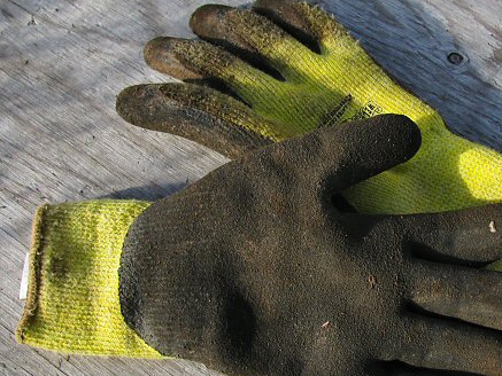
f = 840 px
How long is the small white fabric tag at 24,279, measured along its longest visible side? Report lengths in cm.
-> 2.2 cm
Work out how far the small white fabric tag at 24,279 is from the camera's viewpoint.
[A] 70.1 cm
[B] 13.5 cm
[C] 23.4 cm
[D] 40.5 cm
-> D
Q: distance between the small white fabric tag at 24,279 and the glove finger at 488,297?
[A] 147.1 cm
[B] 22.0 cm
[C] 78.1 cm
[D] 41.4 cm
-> B
